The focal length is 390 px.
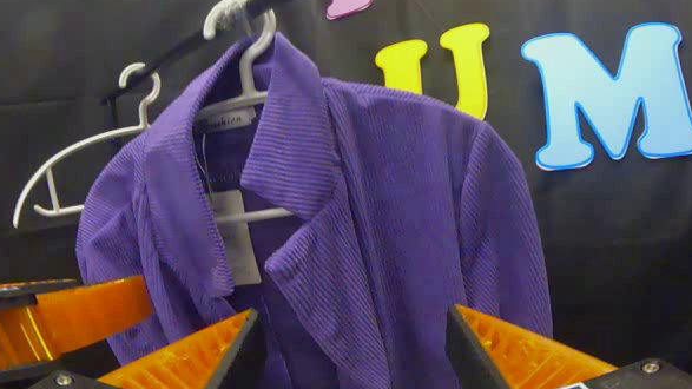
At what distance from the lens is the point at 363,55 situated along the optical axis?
1.04m

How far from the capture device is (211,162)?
282 millimetres

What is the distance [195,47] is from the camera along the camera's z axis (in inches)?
13.99

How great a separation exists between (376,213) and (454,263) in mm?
74

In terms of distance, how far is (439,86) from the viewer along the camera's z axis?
906 millimetres

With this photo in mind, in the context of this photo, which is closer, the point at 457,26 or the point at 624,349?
the point at 624,349

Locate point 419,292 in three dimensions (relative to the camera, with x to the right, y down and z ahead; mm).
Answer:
(54, 86, 275)

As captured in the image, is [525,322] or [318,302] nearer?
[318,302]

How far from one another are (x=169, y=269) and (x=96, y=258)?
77mm

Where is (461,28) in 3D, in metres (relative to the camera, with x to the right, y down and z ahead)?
(0.296, -0.468, 0.839)

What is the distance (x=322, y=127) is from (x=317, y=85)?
0.115ft

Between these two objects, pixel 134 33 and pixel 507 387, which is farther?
pixel 134 33

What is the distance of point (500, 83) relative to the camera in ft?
2.58

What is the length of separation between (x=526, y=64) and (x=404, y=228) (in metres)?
0.69

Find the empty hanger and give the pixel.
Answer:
(78,164)

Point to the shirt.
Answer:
[349,241]

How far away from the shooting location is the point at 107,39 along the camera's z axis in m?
0.93

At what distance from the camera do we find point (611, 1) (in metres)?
0.58

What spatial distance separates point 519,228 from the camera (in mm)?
278
